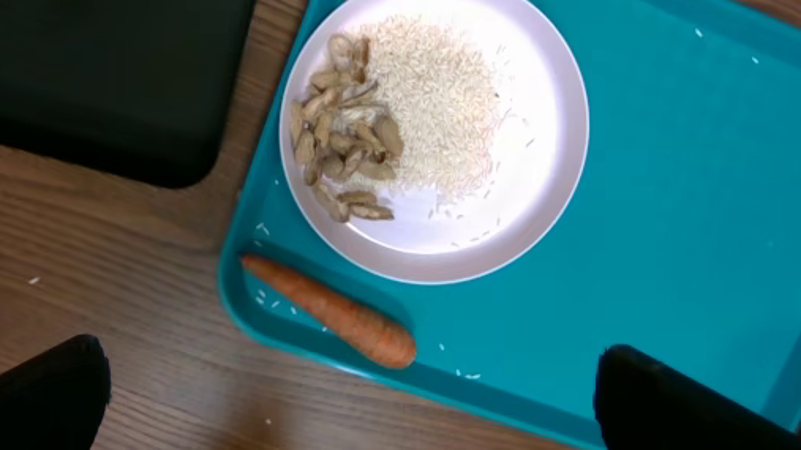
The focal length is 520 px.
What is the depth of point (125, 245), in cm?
32.9
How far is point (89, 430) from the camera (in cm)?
9.0
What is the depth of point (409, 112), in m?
0.310
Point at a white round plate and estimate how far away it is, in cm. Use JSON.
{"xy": [441, 245], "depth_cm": 33.5}
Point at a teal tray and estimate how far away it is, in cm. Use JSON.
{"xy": [691, 266], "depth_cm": 34.9}
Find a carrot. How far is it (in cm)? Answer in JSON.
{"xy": [372, 332], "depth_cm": 32.0}
